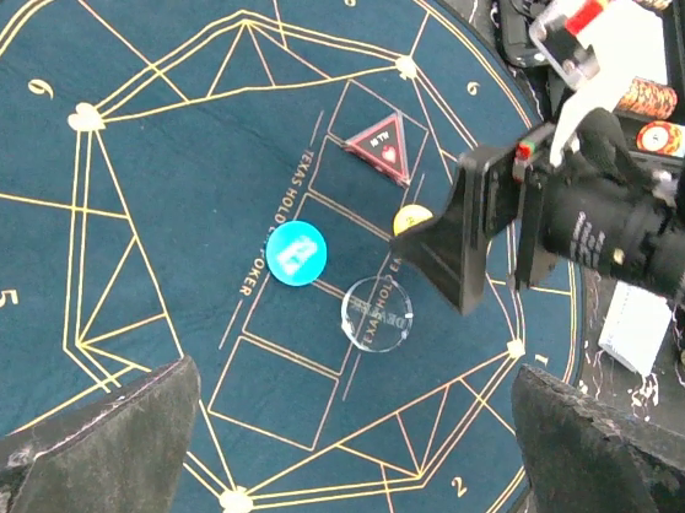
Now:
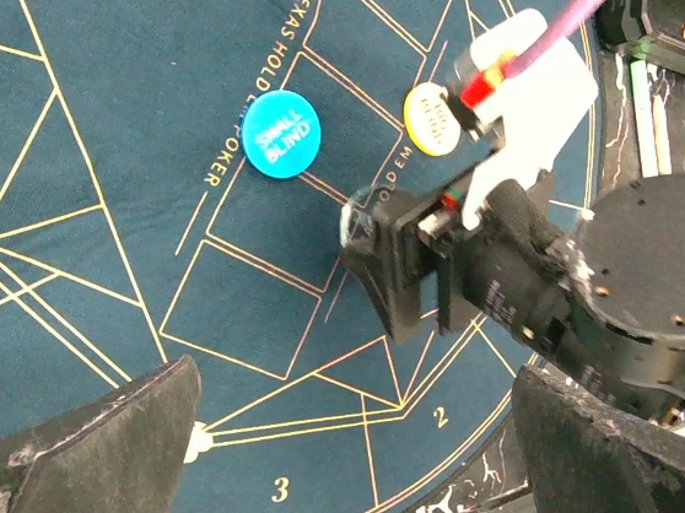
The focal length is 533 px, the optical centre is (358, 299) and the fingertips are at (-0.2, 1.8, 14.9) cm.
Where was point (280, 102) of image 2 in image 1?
[293, 230]
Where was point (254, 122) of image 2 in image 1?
[275, 245]
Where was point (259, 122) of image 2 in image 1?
[278, 245]
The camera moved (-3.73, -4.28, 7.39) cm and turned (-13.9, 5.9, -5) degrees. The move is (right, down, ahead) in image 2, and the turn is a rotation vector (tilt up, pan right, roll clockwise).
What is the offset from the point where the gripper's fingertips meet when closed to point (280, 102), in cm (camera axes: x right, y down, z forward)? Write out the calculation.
Same point in image 1: (293, 230)
Lens distortion: small
Corrected for the turn = (293, 230) rotated by (13.9, -5.9, 5) degrees = (243, 80)
Shift in x = 243 - 280 = -37 px
Pixels from centre = 243 - 358 = -115 px
Depth = (focal length * move right - pixels from centre * move ahead) / shift = (533 * (-3.73) - (-115) * 7.39) / (-37) = (-1988.09 - (-849.85)) / (-37) = -1138.24 / (-37) = 30.8 cm
Right of the camera = (x - centre x) * depth / focal length = (280 - 358) * 30.8 / 533 = -4.5 cm
Down from the camera = (y - centre y) * depth / focal length = (102 - 299) * 30.8 / 533 = -11.4 cm
Offset = (right, down, depth) - fingertips = (-4.5, -11.4, 30.8) - (-0.2, 1.8, 14.9) = (-4.3, -13.2, 15.9) cm
Between the fingers? no
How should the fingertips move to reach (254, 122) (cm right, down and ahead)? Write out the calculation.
Same point in image 1: (275, 245)
Lens distortion: small
Corrected for the turn = (275, 245) rotated by (13.9, -5.9, 5) degrees = (222, 95)
Shift in x = 222 - 254 = -32 px
Pixels from centre = 222 - 358 = -136 px
Depth = (focal length * move right - pixels from centre * move ahead) / shift = (533 * (-3.73) - (-136) * 7.39) / (-32) = (-1988.09 - (-1005.04)) / (-32) = -983.05 / (-32) = 30.7 cm
Right of the camera = (x - centre x) * depth / focal length = (254 - 358) * 30.7 / 533 = -6.0 cm
Down from the camera = (y - centre y) * depth / focal length = (122 - 299) * 30.7 / 533 = -10.2 cm
Offset = (right, down, depth) - fingertips = (-6.0, -10.2, 30.7) - (-0.2, 1.8, 14.9) = (-5.8, -12.0, 15.8) cm
Between the fingers? no
